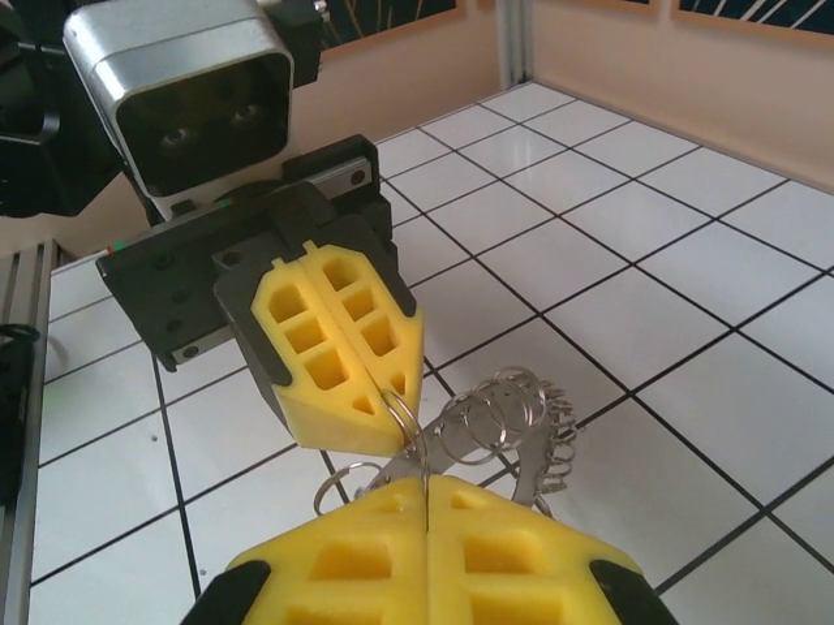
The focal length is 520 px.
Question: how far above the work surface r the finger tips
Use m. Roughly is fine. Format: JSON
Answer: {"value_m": 0.21}

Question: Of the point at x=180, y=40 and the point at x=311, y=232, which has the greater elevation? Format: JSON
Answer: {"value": "point at x=180, y=40"}

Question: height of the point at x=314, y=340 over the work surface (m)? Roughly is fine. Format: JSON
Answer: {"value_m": 0.20}

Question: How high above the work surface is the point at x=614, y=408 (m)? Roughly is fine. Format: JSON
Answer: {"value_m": 0.00}

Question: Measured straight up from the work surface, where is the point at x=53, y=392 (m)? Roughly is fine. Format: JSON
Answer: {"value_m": 0.00}

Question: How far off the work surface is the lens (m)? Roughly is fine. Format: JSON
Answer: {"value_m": 0.30}

